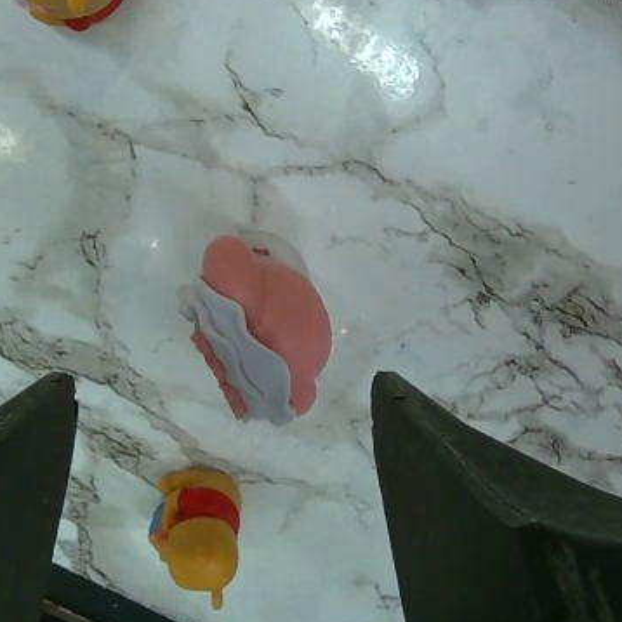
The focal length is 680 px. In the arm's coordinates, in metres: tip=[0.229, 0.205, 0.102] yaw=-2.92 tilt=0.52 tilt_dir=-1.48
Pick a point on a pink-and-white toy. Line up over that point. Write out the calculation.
Pink-and-white toy: pixel (261, 324)
Going straight down, the gripper lands at: (216, 328)
Offset right in the picture ≈ 0.011 m
Offset up in the picture ≈ 0.001 m
Picture right, in the arm's axes = (cos(yaw), sin(yaw)) = (cos(-2.92), sin(-2.92)) = (-0.976, -0.220)
Picture up, in the arm's axes = (-sin(yaw), cos(yaw)) = (0.220, -0.976)
Move = offset right · picture right + offset up · picture up = 0.011 · (-0.976, -0.220) + 0.001 · (0.220, -0.976) = (-0.011, -0.003) m
Goal = tip + move = (0.229, 0.205) + (-0.011, -0.003) = (0.218, 0.202) m
Distance to move = √((-0.011)² + (-0.003)²) = 0.011 m
Lined up before moving (within 0.02 m)? 0.011 < 0.02, so yes
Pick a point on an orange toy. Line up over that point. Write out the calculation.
Orange toy: pixel (205, 527)
Going straight down, the gripper lands at: (216, 328)
Offset right in the picture ≈ -0.006 m
Offset up in the picture ≈ -0.084 m
Picture right, in the arm's axes = (cos(yaw), sin(yaw)) = (cos(-2.92), sin(-2.92)) = (-0.976, -0.220)
Picture up, in the arm's axes = (-sin(yaw), cos(yaw)) = (0.220, -0.976)
Move = offset right · picture right + offset up · picture up = -0.006 · (-0.976, -0.220) + (-0.084) · (0.220, -0.976) = (-0.013, 0.083) m
Goal = tip + move = (0.229, 0.205) + (-0.013, 0.083) = (0.216, 0.288) m
Distance to move = √((-0.013)² + 0.083²) = 0.084 m
Lined up before moving (within 0.02 m)? 0.084 ≥ 0.02, so no
